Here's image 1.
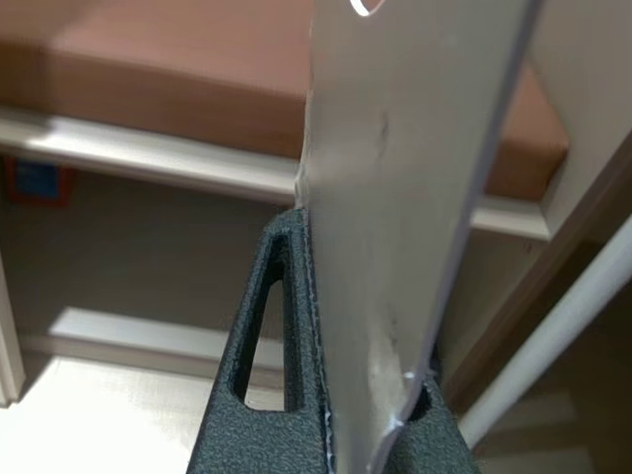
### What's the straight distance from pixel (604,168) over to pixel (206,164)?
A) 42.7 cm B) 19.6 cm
A

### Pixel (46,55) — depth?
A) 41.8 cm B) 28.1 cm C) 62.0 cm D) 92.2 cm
C

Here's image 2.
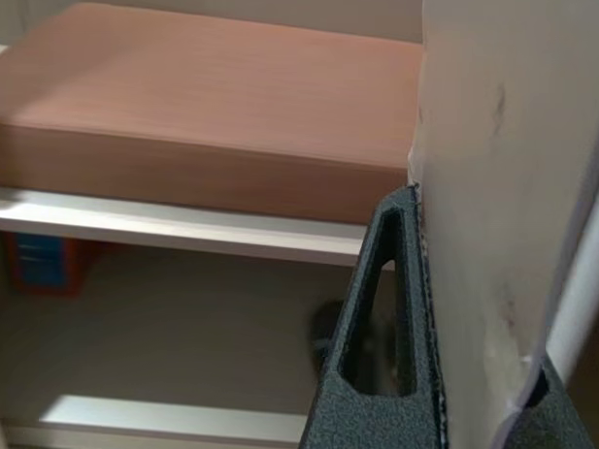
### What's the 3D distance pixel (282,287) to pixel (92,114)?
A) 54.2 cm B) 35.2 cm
A

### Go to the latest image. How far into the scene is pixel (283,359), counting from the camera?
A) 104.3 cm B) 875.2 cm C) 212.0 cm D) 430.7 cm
A

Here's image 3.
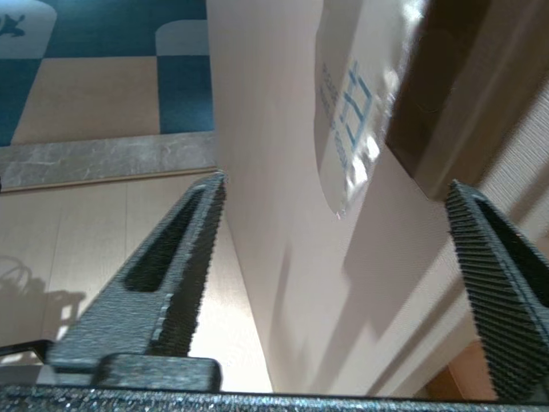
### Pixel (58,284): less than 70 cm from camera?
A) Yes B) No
B

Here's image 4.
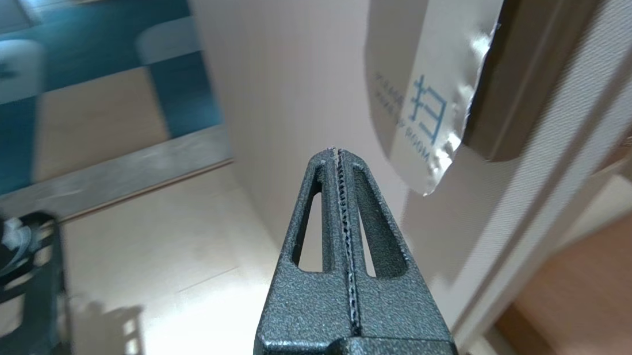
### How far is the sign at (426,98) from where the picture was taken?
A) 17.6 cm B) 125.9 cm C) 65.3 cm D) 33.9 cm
A

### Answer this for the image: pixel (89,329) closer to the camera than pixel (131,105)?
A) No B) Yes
B

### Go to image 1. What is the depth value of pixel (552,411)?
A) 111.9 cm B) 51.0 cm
A

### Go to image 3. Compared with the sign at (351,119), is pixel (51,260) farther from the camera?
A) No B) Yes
B

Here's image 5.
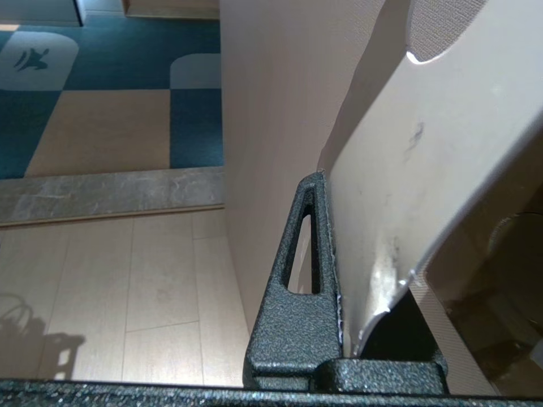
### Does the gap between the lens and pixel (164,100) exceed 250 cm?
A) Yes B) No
B

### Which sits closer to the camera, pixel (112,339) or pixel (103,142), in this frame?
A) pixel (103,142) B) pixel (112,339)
B

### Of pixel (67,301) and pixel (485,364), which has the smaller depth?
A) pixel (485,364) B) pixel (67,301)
A

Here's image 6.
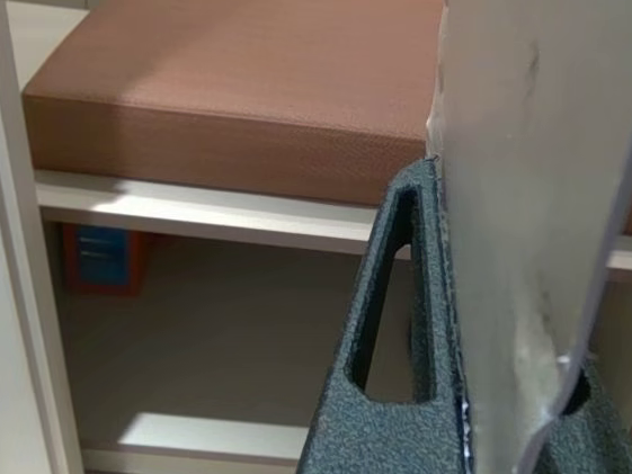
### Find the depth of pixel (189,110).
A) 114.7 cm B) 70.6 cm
B

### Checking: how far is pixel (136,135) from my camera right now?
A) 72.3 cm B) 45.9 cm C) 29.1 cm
A

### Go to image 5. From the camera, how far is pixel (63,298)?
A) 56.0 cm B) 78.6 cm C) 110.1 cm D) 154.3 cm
C

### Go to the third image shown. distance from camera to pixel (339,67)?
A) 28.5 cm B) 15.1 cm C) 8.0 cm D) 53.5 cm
B

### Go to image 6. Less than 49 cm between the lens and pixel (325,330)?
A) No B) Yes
A

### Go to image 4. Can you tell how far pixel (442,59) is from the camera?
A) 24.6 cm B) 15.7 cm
B

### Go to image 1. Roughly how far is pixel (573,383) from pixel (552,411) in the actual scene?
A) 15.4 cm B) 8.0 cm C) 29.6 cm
B

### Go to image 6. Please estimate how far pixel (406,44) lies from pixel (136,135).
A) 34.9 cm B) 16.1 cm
A

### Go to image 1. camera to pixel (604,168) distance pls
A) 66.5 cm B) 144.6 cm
A

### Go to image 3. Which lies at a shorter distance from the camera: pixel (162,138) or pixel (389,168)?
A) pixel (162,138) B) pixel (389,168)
B

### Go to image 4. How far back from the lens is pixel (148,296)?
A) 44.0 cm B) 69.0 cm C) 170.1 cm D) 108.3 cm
D

